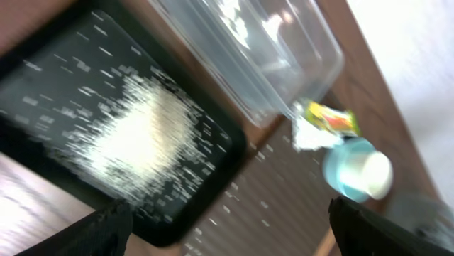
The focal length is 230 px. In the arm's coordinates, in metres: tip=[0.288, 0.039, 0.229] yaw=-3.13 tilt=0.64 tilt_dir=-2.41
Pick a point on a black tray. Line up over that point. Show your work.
Black tray: at (163, 222)
Spot straight below the gripper: (139, 144)
Offset right in the image ≈ 0.031 m
Offset up in the image ≈ -0.111 m
Image right, in the arm's axes = (cos(yaw), sin(yaw)) = (cos(-3.13), sin(-3.13)) = (-1.000, -0.012)
Image up, in the arm's axes = (-sin(yaw), cos(yaw)) = (0.012, -1.000)
Move = offset right × image right + offset up × image up = 0.031 × (-1.000, -0.012) + (-0.111) × (0.012, -1.000) = (-0.032, 0.111) m
New position = tip + move = (0.288, 0.039) + (-0.032, 0.111) = (0.256, 0.150) m
Distance to move = √((-0.032)² + 0.111²) = 0.116 m
Lined up already (within 0.02 m)? 0.116 ≥ 0.02, so no
